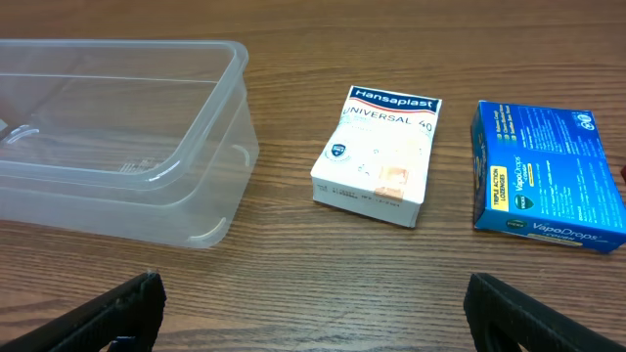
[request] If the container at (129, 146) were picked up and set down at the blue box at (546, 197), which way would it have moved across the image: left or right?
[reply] right
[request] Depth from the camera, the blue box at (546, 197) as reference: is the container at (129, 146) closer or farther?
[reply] farther
